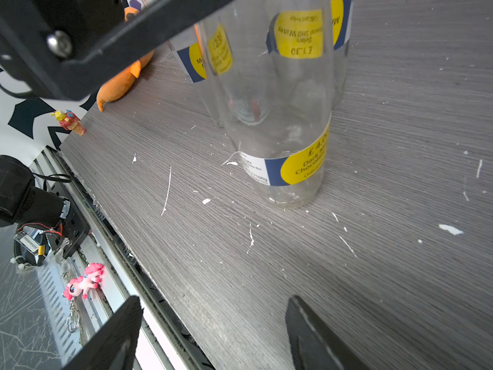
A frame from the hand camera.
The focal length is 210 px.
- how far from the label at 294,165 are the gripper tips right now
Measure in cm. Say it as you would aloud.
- Ten centimetres
